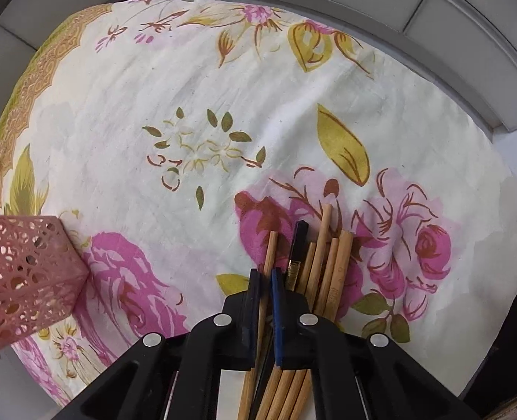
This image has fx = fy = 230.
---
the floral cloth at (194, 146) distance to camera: 133 mm
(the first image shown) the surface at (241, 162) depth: 129 mm
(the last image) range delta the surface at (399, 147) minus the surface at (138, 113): -21 mm
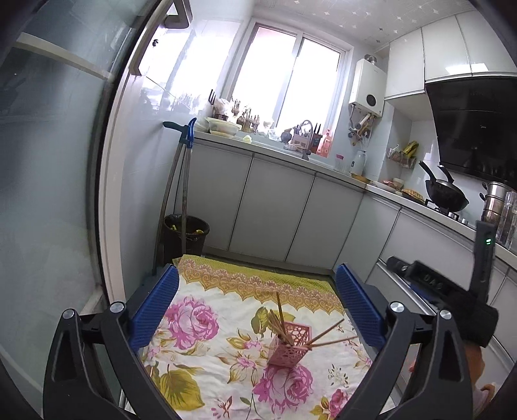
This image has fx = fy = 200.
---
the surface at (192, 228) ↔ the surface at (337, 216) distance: 954 mm
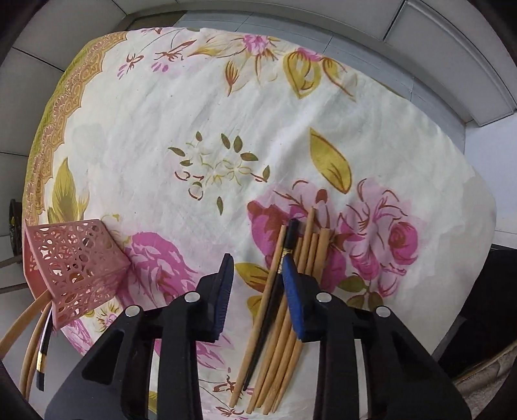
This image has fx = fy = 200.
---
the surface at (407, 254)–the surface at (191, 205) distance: 185 mm
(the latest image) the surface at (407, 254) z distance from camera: 131 mm
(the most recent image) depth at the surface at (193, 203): 155 mm
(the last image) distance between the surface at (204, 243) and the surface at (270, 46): 188 mm
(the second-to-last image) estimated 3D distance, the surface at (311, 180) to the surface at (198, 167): 692 mm
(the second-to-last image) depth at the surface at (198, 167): 1122 mm
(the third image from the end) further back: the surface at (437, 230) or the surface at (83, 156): The surface at (83, 156)
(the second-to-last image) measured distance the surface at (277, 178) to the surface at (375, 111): 1268 mm
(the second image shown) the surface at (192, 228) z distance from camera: 1128 mm
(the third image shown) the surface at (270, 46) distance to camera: 140 mm
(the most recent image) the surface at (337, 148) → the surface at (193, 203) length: 121 mm
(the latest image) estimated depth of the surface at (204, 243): 155 mm
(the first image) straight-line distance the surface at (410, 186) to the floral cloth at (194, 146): 137 mm
